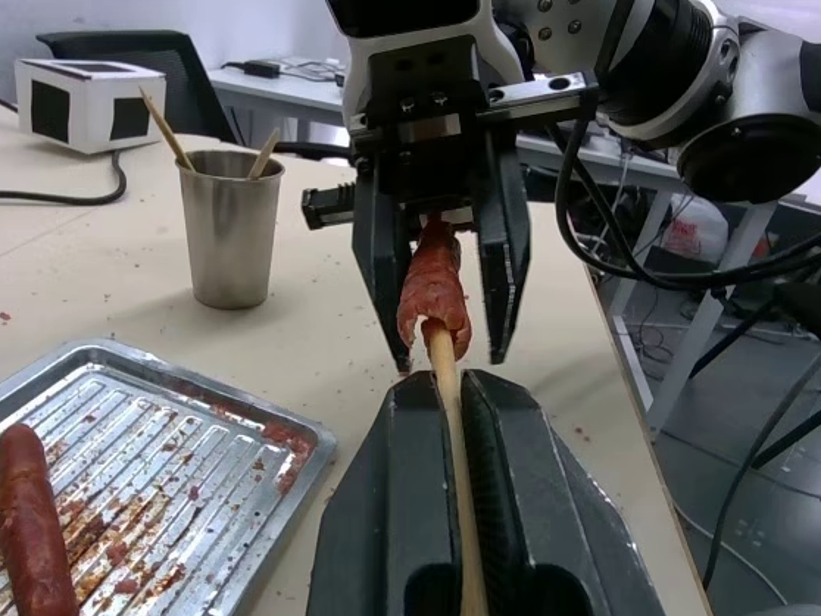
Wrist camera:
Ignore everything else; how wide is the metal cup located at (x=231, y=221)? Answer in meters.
approximately 0.053 meters
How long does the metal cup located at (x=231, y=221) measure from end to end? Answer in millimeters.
approximately 98 millimeters
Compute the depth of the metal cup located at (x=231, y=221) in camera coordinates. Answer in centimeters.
approximately 34.5 centimeters
